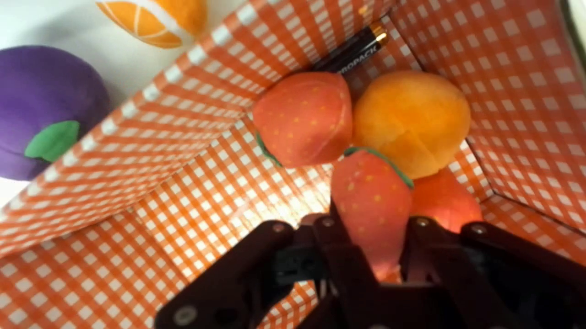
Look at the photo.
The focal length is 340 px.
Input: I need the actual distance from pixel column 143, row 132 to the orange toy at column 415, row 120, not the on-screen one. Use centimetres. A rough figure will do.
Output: 12
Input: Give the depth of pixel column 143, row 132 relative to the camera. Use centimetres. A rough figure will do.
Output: 14
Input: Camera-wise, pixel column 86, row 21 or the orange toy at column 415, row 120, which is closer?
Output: orange toy at column 415, row 120
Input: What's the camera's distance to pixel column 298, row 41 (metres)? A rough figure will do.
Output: 0.15
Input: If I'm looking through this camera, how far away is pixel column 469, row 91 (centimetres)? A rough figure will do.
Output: 17
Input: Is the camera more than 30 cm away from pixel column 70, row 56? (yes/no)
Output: no
